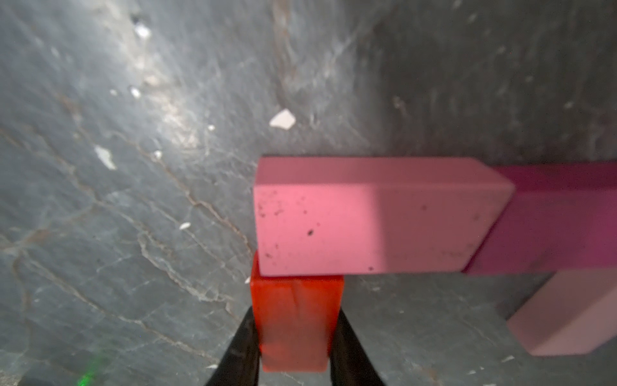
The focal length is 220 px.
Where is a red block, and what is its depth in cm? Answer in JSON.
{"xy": [294, 334], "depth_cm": 7.9}
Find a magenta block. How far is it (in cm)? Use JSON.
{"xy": [551, 227], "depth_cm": 5.6}
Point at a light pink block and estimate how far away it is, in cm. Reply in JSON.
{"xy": [366, 217], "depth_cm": 5.2}
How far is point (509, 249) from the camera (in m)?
0.059
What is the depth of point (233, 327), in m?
0.103
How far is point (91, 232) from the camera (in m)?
0.069
